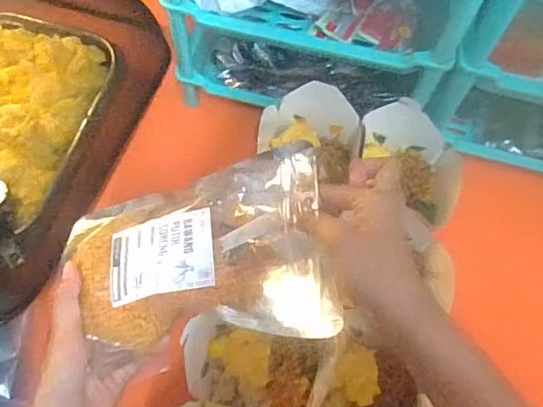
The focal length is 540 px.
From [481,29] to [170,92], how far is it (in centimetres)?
40.6

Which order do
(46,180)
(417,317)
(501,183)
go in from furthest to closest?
(501,183) > (46,180) > (417,317)

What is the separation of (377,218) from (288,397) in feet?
0.795

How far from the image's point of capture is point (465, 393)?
0.363 m

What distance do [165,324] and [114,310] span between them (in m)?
0.042

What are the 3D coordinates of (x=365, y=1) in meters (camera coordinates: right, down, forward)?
(0.106, -0.229, 0.588)

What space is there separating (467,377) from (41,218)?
46.6 cm

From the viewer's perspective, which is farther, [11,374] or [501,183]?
[501,183]

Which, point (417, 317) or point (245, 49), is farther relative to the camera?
point (245, 49)

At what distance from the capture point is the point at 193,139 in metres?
0.715

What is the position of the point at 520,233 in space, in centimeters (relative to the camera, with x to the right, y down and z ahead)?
(30.1, 3.3, 67.5)

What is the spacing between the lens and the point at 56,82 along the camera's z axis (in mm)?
650

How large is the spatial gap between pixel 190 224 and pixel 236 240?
0.039 m

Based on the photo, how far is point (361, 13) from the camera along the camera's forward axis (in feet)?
1.925

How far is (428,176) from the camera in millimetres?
649

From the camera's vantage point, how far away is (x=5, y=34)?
668mm

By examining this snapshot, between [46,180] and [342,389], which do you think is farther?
[46,180]

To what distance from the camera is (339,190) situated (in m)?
0.409

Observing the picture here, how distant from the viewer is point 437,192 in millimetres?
631

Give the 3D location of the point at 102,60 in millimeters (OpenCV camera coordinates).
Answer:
(-223, -189, 692)

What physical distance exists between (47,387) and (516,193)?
0.552 m

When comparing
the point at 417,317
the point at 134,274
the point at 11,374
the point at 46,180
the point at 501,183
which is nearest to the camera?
the point at 417,317

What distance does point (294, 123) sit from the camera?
666 millimetres
